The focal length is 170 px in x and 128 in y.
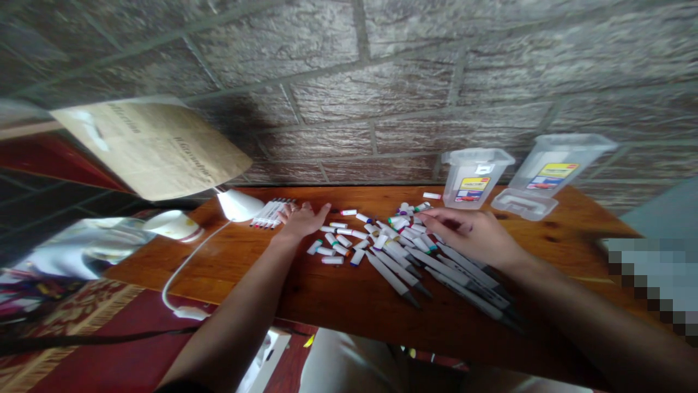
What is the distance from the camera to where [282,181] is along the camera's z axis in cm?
57.8

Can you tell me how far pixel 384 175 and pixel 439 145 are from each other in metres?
0.156

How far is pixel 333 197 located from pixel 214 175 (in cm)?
26.2

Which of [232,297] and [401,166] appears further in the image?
[401,166]

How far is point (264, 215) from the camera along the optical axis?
44.0 cm

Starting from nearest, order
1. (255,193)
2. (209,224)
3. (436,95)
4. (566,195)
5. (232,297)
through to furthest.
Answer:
(232,297) < (436,95) < (566,195) < (209,224) < (255,193)

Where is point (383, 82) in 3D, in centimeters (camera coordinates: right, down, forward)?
(5.3, -26.8, 30.4)

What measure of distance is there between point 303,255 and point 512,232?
14.79 inches

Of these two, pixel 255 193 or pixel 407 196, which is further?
pixel 255 193

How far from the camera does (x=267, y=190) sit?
57.3 centimetres

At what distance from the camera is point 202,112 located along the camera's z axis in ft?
1.365

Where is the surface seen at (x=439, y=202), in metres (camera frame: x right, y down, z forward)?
(0.197, 0.012, 0.396)

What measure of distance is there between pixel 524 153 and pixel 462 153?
0.164 metres

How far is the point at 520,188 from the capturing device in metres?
0.362

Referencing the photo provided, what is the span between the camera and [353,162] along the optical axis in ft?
1.513

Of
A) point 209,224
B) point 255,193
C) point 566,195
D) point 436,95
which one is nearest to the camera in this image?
point 436,95

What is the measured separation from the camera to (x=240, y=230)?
1.392ft

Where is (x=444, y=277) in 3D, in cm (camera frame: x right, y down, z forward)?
(13.0, 15.0, 24.7)

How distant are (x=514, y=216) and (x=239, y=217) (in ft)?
1.972

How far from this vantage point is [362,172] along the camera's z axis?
48.4 centimetres

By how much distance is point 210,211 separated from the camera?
50.9cm

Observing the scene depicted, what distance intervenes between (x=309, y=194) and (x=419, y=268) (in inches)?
14.58
